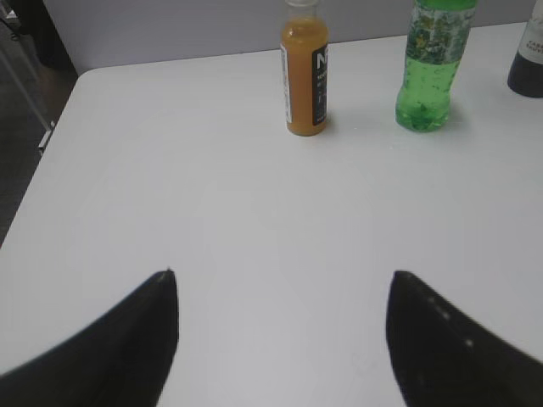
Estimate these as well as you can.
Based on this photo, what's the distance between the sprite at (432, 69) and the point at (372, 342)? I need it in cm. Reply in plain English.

The actual distance between the sprite at (432, 69) and the point at (372, 342) is close to 26.6 cm.

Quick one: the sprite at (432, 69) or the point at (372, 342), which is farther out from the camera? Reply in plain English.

Comparing the sprite at (432, 69) and the point at (372, 342), the more distant object is the sprite at (432, 69).

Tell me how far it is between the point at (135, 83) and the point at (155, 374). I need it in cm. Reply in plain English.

The real-world distance between the point at (135, 83) and the point at (155, 374) is approximately 53.0 cm.

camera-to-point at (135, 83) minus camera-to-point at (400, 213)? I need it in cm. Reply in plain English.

Taking the point at (400, 213) as the reference, the point at (135, 83) is farther away by 17.4 cm.

